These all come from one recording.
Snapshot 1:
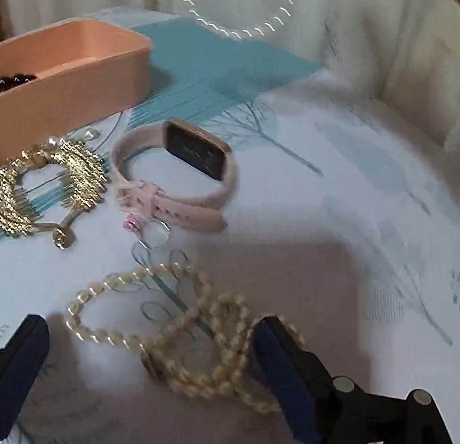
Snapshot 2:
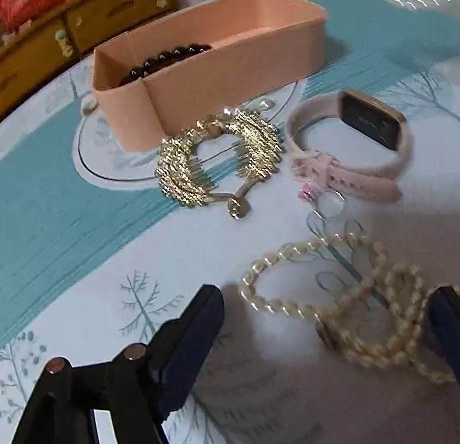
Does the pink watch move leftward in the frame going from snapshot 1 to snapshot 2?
no
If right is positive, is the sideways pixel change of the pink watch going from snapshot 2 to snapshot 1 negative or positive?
negative
